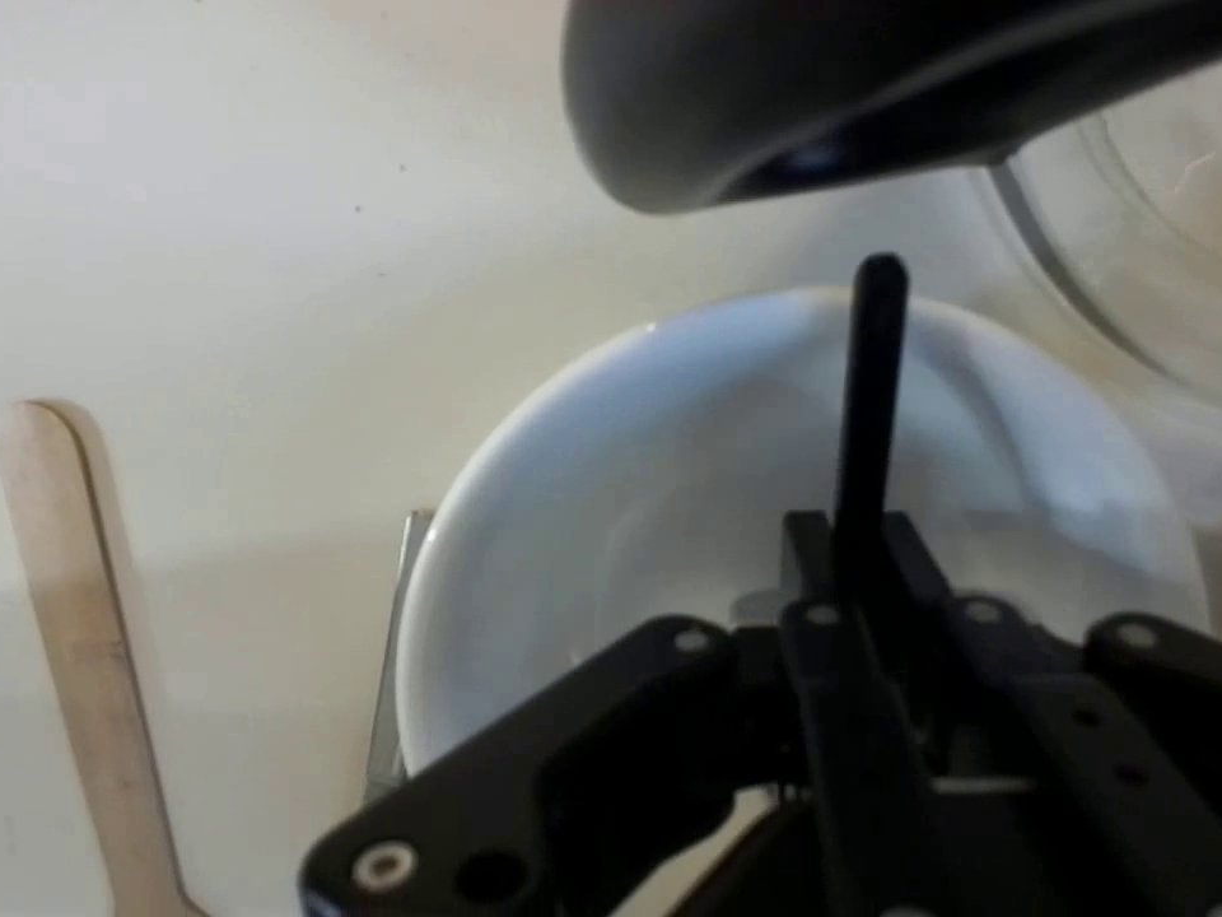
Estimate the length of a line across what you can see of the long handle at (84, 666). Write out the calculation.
Real span ≈ 1.6 cm
Endpoints: (52, 675), (128, 655)
Span in the image = √((128 − 52)² + (675 − 655)²) = 79 px
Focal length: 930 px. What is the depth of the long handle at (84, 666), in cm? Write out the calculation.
Depth = focal length × real span ÷ span in the image = 930 × 1.6 ÷ 79 = 18.8 cm
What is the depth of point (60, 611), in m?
0.181
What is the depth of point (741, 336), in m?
0.156
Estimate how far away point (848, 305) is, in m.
0.152
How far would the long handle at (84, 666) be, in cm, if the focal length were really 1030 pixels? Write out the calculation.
Depth = focal length × real span ÷ span in the image = 1030 × 1.6 ÷ 79 = 20.9 cm
